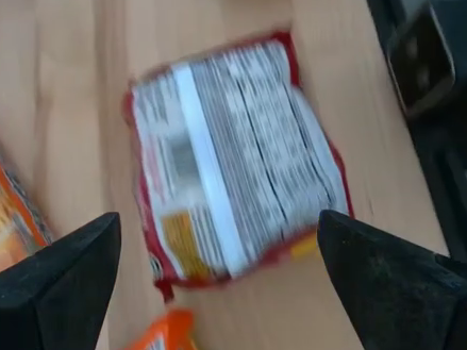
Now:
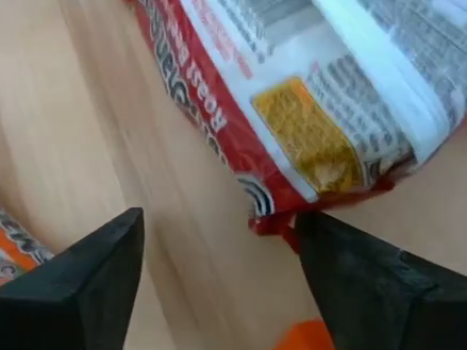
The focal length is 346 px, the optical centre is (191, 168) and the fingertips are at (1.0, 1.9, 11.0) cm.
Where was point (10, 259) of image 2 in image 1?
[31, 234]
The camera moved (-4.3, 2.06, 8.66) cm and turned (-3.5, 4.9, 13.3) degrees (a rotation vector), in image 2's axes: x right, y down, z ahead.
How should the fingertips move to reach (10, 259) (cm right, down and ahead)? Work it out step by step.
Same point in image 1: (31, 234)
Lens distortion: small
Corrected for the turn = (31, 234) rotated by (3.5, -4.9, -13.3) degrees = (14, 254)
Parallax in y = 254 − 259 = -5 px, too small to triangulate
Estimated depth ≈ 10.3 cm
Right of the camera = (x − centre x) × depth / focal length = (10 − 191) × 10.3 / 346 = -5.4 cm
Down from the camera = (y − centre y) × depth / focal length = (259 − 168) × 10.3 / 346 = 2.7 cm
Offset = (right, down, depth) − fingertips = (-5.4, 2.7, 10.3) − (1.0, 1.9, 11.0) = (-6.4, 0.8, -0.7) cm
Between the fingers? no
